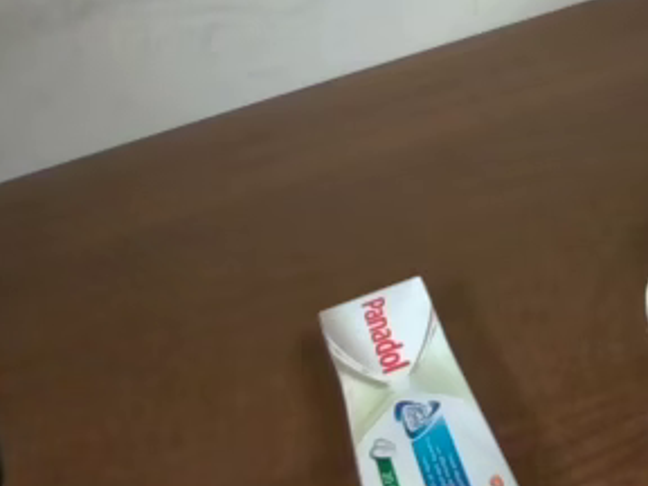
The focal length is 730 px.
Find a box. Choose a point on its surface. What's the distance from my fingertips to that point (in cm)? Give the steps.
Where the fingertips would meet: pixel (351, 428), depth ~ 9.5 cm
Box: pixel (437, 482), depth ~ 24.9 cm
Ahead = object depth - fingertip depth = 24.9 - 9.5 = 15.4 cm
Right of the fingertips ~ 2.8 cm
Down from the fingertips ~ 7.3 cm
Total distance = sqrt(ahead**2 + right**2 + down**2) = sqrt(15.4**2 + 2.8**2 + 7.3**2) = 17.3 cm
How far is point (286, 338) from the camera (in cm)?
37.3
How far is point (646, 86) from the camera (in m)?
0.478
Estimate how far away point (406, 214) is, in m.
0.434
